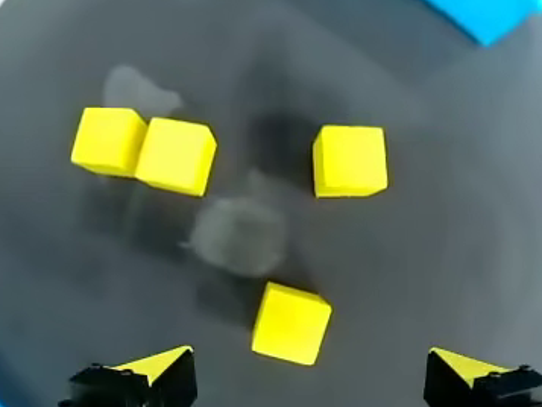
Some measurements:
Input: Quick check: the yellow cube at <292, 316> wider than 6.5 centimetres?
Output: Nope
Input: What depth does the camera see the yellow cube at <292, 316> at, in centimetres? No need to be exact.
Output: Roughly 14 centimetres
